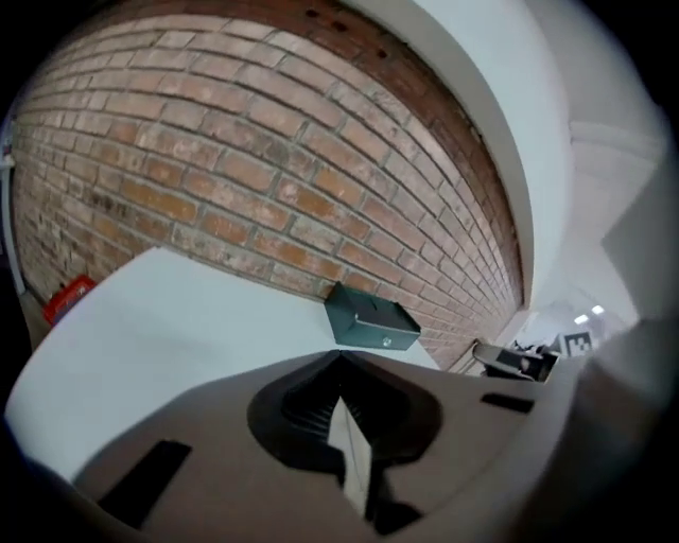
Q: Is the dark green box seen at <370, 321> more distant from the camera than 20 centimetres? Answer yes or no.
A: Yes.
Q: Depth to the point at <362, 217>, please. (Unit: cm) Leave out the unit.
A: 36.7
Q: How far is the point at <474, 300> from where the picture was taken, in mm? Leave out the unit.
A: 763
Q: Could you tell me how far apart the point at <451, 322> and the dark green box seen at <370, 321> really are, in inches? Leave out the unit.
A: 29.1
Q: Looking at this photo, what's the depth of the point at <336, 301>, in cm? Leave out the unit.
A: 38.6
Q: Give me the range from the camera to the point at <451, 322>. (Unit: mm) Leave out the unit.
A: 773
